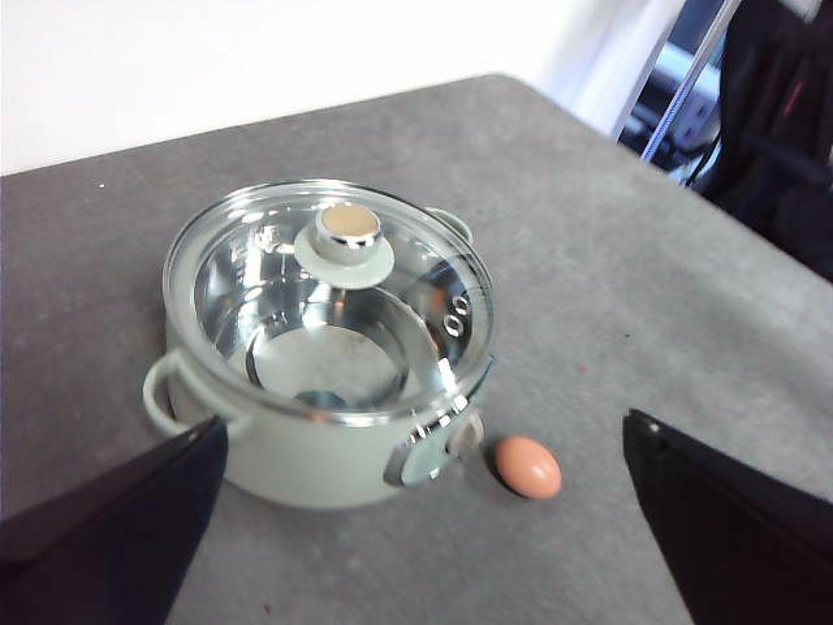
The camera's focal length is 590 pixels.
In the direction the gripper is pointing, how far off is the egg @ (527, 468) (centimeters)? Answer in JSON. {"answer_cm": 29.7}
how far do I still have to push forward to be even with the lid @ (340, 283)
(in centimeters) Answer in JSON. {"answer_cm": 26.4}
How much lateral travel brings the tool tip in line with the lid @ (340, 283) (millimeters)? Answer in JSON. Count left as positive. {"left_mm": 58}
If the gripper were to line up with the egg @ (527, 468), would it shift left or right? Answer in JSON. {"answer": "right"}
